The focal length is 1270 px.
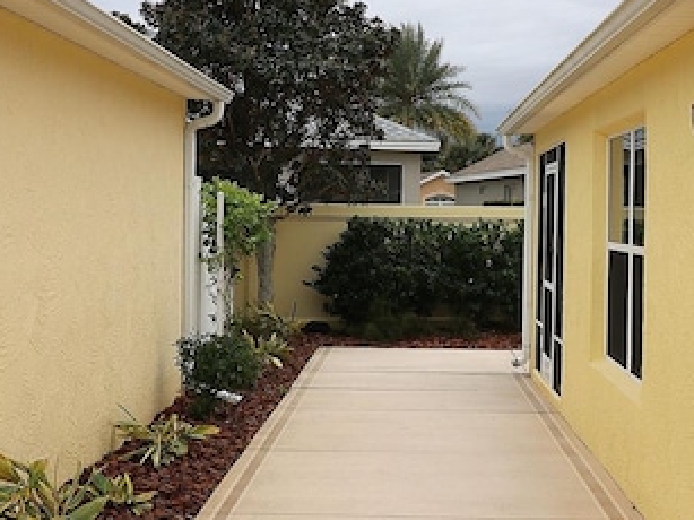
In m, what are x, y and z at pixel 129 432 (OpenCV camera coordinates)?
(-1.56, 1.25, 9.16)

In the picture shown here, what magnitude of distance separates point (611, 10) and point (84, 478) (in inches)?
170

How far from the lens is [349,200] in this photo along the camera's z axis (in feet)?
65.0

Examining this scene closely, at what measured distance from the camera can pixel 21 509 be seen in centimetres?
600

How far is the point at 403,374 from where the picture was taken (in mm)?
14350

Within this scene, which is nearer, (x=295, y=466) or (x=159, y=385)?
(x=295, y=466)

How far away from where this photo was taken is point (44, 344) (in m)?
7.22

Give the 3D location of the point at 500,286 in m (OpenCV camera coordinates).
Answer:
(2.26, 0.38, 18.64)

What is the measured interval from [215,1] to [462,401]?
8197 millimetres

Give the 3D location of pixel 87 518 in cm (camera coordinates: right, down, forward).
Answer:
(-132, 131, 644)

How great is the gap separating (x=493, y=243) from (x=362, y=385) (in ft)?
19.4

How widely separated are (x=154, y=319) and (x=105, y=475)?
8.53ft

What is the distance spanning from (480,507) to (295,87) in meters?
10.8

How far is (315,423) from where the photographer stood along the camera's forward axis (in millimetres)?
10780

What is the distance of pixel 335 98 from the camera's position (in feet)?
58.8

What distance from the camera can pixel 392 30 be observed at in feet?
60.4

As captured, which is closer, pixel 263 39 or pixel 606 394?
pixel 606 394

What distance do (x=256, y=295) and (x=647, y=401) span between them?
1182cm

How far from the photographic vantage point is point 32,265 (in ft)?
22.9

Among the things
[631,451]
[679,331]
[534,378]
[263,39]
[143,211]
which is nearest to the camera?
[679,331]

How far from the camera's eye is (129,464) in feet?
28.4

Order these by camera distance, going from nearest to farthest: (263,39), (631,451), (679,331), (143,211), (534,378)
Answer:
(679,331) < (631,451) < (143,211) < (534,378) < (263,39)

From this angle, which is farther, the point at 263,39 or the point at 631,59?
the point at 263,39
